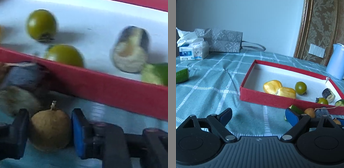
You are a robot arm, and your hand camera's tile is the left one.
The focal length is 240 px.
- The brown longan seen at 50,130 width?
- 27 mm
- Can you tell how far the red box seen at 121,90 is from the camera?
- 165 mm
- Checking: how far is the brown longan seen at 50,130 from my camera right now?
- 126 mm
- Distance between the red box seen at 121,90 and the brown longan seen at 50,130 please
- 67 mm
